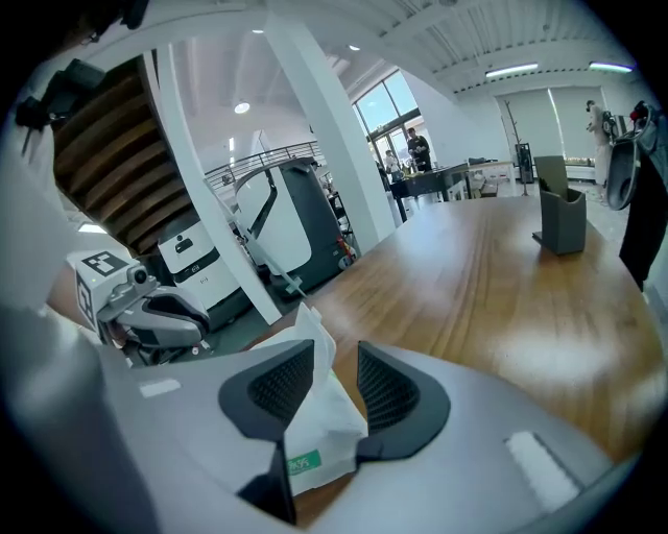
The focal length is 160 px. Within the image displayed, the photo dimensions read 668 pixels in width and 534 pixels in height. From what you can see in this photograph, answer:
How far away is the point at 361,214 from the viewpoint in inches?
39.98

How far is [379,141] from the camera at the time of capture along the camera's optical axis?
5.613 meters

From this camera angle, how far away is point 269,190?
1.032 meters

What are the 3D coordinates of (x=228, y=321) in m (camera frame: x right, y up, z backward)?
(-1.016, -0.546, -1.248)

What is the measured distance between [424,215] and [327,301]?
1.700ft

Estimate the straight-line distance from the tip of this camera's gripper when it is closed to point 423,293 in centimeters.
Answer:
19.3

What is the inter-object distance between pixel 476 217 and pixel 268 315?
109.7 cm

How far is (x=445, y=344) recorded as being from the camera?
148 millimetres

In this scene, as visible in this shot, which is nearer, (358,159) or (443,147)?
(358,159)

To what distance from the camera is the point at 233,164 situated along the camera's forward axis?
4.889 meters

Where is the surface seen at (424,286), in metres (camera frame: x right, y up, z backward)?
(0.148, -0.039, -0.245)

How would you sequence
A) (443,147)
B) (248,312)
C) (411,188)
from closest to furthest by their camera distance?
(411,188)
(248,312)
(443,147)

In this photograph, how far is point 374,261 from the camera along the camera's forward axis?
39.5cm

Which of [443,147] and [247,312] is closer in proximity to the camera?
[247,312]

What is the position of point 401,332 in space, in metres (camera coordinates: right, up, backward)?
(0.086, -0.091, -0.190)

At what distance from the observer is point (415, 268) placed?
0.975 ft

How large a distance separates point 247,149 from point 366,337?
7.853 m

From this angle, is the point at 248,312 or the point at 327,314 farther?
the point at 248,312

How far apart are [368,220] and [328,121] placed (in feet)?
2.236

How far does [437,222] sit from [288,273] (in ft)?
3.441

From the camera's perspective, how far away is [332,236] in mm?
1305

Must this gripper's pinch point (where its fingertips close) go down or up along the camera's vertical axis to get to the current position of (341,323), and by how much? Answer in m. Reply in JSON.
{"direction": "down", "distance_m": 0.046}

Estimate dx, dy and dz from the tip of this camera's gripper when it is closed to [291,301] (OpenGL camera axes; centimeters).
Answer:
(-36.6, -26.6, -114.4)

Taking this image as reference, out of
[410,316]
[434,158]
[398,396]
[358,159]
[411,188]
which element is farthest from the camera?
[434,158]

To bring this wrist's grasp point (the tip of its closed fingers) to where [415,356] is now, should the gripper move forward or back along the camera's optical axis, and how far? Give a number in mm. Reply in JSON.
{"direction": "back", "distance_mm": 34}

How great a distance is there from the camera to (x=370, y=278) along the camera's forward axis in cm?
33.2
